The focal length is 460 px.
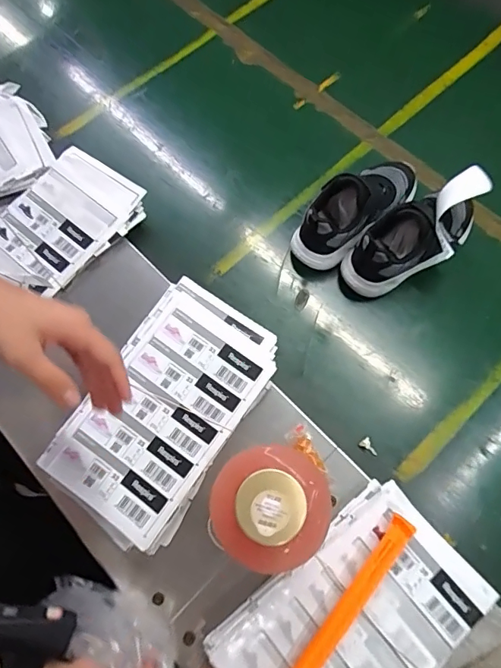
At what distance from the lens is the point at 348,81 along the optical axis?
0.978 m

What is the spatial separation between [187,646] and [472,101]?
40.12 inches

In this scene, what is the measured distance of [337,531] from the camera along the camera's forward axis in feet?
1.549

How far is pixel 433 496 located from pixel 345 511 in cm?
12.0

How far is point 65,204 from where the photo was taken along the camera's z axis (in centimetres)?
62.7

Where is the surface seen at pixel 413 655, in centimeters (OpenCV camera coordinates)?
(15.3, 30.3, 43.3)

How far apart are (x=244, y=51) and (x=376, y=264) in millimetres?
470

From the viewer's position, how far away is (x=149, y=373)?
20.63 inches

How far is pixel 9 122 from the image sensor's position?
666 millimetres

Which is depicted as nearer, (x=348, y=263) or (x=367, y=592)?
(x=367, y=592)

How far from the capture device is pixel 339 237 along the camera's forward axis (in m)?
0.571

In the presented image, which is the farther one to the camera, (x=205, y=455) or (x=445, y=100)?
(x=445, y=100)

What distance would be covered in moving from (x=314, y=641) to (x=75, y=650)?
227mm

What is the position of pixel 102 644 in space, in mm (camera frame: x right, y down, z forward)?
(-142, 298, 442)

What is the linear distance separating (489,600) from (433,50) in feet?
2.892

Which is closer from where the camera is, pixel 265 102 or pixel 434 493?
pixel 434 493

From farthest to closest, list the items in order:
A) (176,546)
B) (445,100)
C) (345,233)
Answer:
1. (445,100)
2. (345,233)
3. (176,546)

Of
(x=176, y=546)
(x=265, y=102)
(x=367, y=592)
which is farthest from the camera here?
(x=265, y=102)

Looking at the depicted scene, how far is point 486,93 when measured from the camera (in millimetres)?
875

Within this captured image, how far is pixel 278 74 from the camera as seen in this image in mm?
740

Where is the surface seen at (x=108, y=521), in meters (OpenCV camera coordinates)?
(-0.149, 0.197, 0.482)

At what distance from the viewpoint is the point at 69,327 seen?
0.364 metres

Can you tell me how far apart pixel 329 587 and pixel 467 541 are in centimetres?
17.1
